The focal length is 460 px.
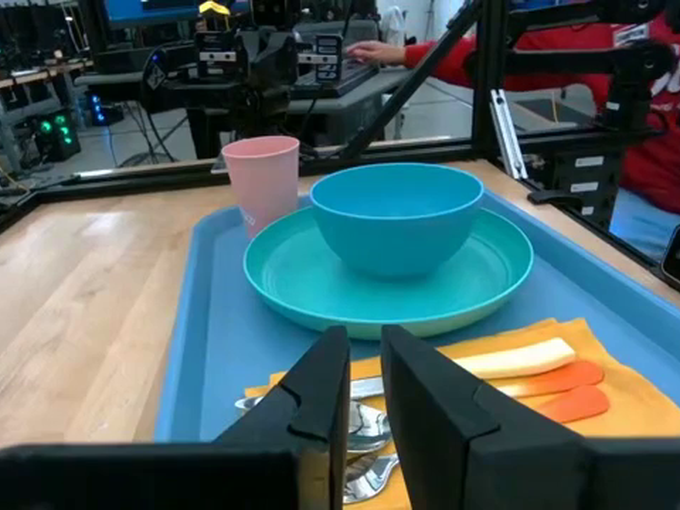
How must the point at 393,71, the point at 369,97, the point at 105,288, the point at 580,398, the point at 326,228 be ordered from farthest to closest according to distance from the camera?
the point at 393,71, the point at 369,97, the point at 105,288, the point at 326,228, the point at 580,398

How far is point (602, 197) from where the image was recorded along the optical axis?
2.597 ft

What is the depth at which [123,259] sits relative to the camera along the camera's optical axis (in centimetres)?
50.6

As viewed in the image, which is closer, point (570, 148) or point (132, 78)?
point (570, 148)

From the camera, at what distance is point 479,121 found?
73.4cm

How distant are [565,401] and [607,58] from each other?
0.67 metres

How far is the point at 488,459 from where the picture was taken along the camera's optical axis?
0.05 m

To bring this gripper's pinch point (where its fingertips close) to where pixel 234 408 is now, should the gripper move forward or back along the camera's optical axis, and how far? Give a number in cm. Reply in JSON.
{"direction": "forward", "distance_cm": 18.1}

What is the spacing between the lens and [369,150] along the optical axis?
778 mm

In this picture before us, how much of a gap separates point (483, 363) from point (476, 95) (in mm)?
546

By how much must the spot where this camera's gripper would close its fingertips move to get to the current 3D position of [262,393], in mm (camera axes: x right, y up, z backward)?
(-56, -71, -190)

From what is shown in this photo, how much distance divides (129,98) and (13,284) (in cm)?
85.6

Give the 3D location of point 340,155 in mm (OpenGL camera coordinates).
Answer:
(0, 159, -736)

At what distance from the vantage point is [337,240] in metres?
0.38

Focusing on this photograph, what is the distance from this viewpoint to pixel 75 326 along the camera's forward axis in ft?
1.28

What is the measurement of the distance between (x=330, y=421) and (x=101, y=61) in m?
1.36

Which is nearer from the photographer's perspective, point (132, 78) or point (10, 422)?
point (10, 422)

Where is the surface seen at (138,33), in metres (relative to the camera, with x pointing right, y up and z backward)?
(-0.506, 0.555, -1.123)

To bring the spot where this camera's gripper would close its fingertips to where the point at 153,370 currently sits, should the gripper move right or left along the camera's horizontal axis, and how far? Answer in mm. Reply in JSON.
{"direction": "left", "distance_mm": 142}

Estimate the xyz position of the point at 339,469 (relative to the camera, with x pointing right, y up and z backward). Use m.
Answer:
(0.000, -0.034, -0.072)

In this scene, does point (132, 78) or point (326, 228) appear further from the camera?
point (132, 78)

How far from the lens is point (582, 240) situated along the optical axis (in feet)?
1.57

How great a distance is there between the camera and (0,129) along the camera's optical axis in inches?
167.06

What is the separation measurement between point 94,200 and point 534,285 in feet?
2.11

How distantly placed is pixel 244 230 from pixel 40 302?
22.8 cm

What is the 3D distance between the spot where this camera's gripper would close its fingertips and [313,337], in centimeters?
25.1

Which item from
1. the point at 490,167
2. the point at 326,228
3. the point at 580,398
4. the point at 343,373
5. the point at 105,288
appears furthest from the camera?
the point at 490,167
